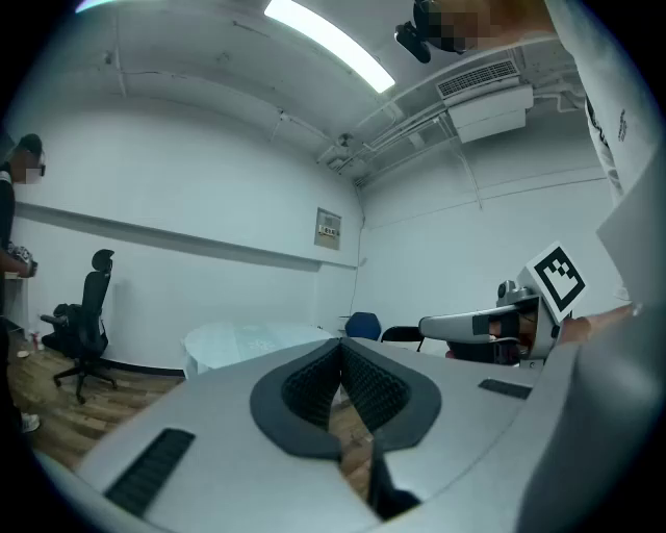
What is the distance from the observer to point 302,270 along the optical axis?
200.1 centimetres

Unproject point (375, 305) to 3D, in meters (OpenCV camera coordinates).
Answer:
(0.567, 0.577, 2.093)

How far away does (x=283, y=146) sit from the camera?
1726 millimetres

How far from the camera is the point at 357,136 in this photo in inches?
68.87

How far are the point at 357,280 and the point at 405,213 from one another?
46.98 inches

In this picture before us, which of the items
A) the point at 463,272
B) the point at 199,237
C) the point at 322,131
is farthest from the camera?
the point at 322,131

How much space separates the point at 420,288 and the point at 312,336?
1336 millimetres

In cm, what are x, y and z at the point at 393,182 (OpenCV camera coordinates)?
(90.5, -123.1, 214.3)

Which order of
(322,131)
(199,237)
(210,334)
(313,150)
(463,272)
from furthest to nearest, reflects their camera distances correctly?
(313,150) > (322,131) > (463,272) > (199,237) > (210,334)

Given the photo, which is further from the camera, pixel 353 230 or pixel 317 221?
pixel 353 230

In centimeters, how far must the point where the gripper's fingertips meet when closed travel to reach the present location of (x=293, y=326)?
131.9

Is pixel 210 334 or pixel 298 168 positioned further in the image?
pixel 298 168

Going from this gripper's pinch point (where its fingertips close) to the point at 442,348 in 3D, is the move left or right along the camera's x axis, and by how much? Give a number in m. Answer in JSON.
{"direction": "right", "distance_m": 1.131}

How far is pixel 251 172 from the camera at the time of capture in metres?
1.481

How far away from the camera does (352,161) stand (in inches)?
81.66

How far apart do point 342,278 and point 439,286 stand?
1282mm

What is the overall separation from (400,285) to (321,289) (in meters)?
1.027

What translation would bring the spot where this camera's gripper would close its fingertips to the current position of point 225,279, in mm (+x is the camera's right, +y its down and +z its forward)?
(-1121, 107, 1309)

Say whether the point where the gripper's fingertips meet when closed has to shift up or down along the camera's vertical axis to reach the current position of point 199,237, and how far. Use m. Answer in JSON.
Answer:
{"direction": "up", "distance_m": 0.297}

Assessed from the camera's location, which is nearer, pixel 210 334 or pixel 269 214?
pixel 210 334

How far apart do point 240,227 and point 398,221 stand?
6.335ft

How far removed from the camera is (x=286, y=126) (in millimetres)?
1538

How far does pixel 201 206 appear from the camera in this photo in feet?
3.851

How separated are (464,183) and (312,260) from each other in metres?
2.124

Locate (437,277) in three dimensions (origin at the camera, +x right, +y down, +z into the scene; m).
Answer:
(1.148, 0.151, 1.558)

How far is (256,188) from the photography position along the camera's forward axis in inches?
60.01

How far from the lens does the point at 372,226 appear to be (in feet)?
7.763
